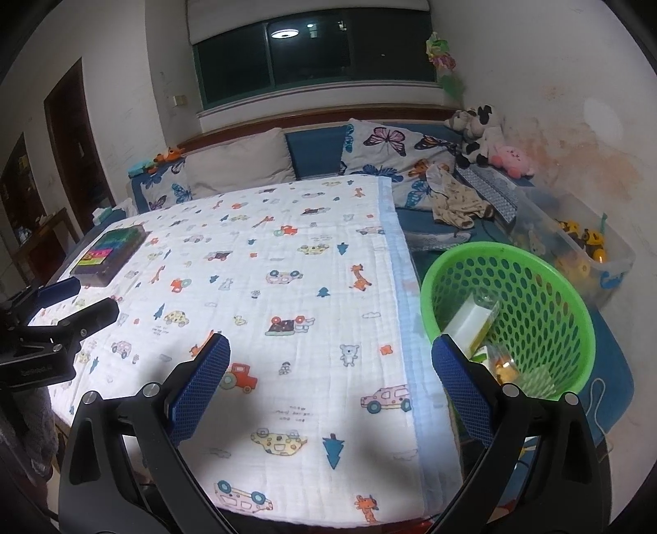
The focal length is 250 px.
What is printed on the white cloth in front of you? It has small colourful pictures of vehicles, animals and trees.
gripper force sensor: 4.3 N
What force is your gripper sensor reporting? 4.3 N
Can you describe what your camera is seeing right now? I see a table covered with a printed white cloth, with my gripper arms in front, a basket to the right, and pillows and soft toys on a blue seat by a window.
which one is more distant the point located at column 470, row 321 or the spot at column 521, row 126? the spot at column 521, row 126
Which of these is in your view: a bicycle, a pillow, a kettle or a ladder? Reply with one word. Pillow
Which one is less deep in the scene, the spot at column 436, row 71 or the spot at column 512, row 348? the spot at column 512, row 348
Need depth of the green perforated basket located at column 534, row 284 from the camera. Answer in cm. 31.4 centimeters
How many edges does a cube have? Twelve edges
